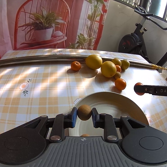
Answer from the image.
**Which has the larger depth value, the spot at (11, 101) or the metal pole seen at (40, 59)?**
the metal pole seen at (40, 59)

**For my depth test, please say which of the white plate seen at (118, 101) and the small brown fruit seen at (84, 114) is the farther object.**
the white plate

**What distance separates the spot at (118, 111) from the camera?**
230 mm

